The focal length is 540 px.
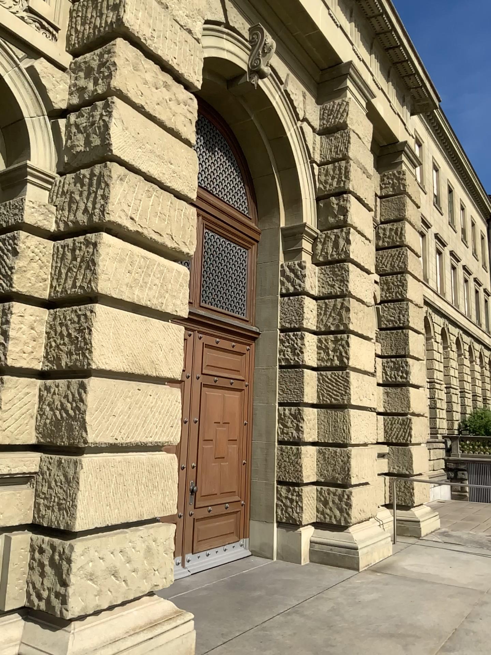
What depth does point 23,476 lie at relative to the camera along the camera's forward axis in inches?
141

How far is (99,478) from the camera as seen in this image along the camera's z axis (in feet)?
11.8

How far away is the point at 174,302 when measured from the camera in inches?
169

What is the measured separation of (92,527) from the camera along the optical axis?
138 inches

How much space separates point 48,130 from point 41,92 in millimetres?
288

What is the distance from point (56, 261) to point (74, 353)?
68 cm

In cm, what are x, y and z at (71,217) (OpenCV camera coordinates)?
(-126, -75, 397)

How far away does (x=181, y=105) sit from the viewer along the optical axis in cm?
461

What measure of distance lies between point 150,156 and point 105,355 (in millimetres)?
1573

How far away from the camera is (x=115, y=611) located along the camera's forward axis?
3.56 metres

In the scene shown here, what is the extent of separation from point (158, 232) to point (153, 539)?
2242 mm

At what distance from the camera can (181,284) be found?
4.39 metres

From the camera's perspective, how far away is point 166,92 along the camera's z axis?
4457 millimetres

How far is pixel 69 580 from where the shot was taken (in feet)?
11.0

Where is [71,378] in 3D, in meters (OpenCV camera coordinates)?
(-1.18, 0.40, 3.71)

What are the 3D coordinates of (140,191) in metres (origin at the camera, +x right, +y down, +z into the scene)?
(-0.77, -0.95, 4.04)

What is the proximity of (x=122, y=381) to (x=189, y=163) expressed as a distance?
6.41ft
